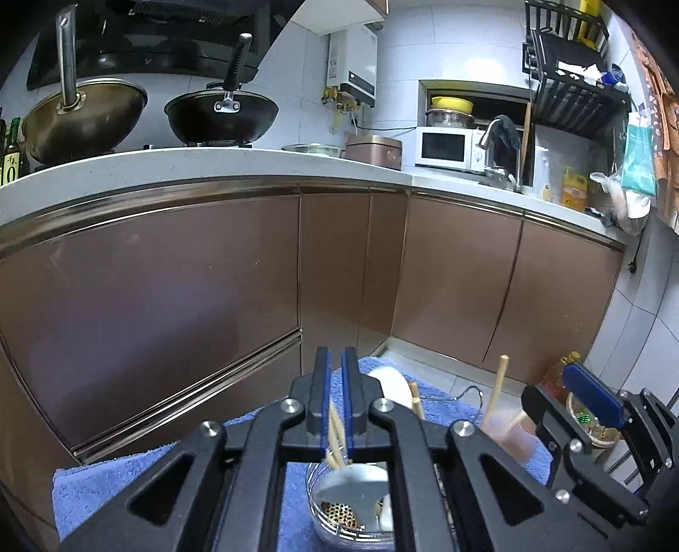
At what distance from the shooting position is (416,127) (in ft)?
4.22

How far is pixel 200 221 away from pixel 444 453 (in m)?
0.38

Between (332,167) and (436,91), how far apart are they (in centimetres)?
139.7

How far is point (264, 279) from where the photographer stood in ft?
1.53

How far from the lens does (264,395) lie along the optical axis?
542 mm

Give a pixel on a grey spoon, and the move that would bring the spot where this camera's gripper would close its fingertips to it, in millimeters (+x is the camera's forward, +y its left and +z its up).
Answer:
(352, 484), offset (-22, -9, -71)

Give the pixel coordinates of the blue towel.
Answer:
[106,476]

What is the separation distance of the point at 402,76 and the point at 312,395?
1797 mm

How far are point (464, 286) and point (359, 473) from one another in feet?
3.06

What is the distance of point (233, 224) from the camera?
379mm

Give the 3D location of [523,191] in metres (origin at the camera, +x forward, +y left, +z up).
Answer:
(1.047, -0.994, 0.496)

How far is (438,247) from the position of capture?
3.054 ft

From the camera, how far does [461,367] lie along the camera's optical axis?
1.00 m

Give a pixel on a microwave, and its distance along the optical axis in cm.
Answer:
[449, 148], 119.9 cm

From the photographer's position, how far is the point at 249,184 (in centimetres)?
37.8

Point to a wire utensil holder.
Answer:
(344,510)

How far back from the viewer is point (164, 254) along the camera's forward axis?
295 mm

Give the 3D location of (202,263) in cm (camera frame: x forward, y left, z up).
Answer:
(35.1, 20.0, 3.2)

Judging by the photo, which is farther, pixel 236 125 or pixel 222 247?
pixel 236 125

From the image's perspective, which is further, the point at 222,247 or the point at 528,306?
the point at 528,306
